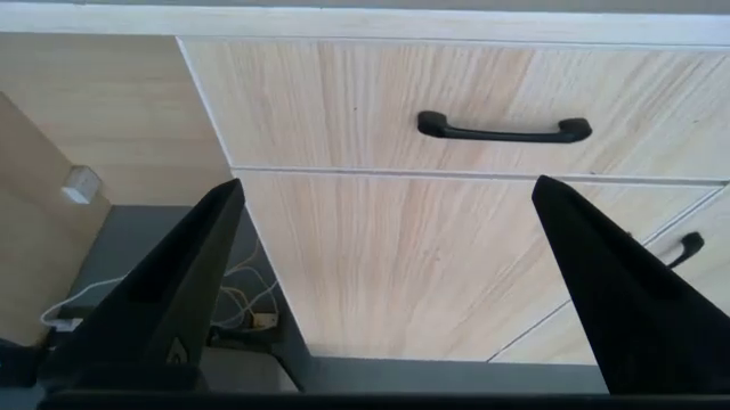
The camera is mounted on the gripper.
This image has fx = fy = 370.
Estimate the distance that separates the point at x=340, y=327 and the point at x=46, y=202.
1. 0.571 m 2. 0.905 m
2. 0.905 m

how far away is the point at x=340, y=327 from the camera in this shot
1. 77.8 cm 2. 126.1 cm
1. 77.8 cm

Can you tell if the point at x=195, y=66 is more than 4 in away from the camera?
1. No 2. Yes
2. Yes

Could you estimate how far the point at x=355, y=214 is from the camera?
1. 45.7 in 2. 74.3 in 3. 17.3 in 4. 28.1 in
3. 17.3 in

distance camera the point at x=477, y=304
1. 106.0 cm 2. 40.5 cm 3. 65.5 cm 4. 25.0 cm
3. 65.5 cm

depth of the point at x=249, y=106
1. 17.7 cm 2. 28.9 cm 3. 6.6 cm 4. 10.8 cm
2. 28.9 cm

